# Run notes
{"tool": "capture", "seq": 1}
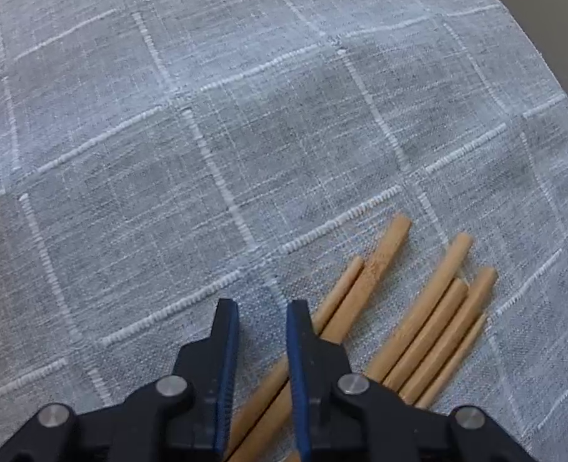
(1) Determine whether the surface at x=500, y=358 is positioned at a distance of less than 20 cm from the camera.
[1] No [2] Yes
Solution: 2
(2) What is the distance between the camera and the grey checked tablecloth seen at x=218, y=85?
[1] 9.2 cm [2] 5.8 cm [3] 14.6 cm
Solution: 3
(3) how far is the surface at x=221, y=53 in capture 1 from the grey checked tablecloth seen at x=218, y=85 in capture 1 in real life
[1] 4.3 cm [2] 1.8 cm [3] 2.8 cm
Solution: 2
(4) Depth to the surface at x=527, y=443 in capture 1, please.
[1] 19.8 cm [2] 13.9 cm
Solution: 2
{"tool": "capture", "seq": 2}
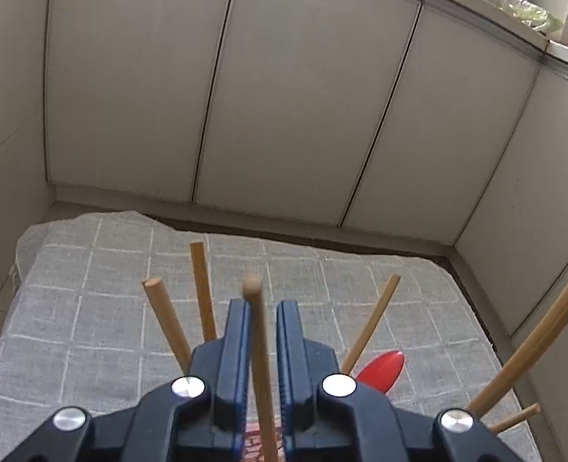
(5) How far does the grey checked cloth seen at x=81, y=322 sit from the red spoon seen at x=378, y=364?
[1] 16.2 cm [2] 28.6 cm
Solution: 2
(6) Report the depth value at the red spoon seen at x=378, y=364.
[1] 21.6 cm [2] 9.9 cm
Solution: 1
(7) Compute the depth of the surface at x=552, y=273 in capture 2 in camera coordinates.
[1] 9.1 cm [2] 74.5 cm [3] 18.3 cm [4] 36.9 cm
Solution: 2
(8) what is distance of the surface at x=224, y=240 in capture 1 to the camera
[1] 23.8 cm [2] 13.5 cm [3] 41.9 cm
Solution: 2
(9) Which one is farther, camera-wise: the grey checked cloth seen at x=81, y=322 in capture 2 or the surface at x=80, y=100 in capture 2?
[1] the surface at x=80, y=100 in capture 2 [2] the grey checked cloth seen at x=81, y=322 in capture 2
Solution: 1
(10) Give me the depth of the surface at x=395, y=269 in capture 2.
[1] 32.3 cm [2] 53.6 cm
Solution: 2
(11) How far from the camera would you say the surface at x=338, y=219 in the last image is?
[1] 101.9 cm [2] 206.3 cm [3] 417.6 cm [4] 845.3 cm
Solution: 1
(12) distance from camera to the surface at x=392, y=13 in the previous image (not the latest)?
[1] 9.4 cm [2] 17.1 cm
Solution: 2
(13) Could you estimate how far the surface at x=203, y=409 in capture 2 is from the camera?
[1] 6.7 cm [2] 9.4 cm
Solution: 1
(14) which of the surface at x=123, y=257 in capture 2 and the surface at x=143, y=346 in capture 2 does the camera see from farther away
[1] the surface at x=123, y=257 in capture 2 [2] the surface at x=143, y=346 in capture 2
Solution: 1
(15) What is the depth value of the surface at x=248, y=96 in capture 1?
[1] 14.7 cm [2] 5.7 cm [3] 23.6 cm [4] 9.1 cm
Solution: 1
